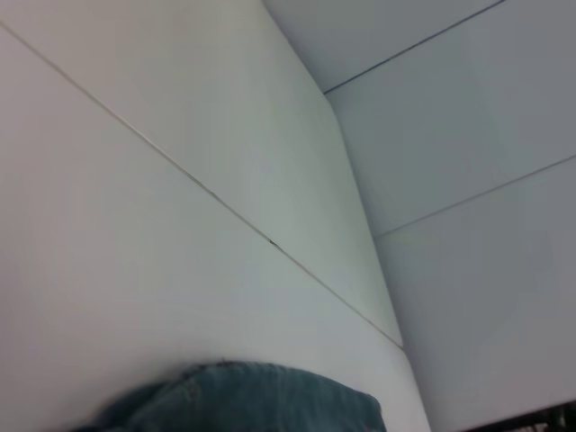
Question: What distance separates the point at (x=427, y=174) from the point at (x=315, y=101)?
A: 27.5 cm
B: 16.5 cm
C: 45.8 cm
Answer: A

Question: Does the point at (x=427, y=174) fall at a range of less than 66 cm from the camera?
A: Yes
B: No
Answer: B

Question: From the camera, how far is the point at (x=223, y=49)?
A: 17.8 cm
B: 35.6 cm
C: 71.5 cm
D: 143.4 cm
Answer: C

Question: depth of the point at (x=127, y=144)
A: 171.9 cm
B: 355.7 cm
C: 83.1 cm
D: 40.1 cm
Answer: D

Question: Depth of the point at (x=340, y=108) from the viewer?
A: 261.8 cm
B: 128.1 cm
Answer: B

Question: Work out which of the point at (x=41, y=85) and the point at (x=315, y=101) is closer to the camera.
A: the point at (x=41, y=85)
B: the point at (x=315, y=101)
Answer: A

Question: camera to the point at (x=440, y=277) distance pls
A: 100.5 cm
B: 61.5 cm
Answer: A

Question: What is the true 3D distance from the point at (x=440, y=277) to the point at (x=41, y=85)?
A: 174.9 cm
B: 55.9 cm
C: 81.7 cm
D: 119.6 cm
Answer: C

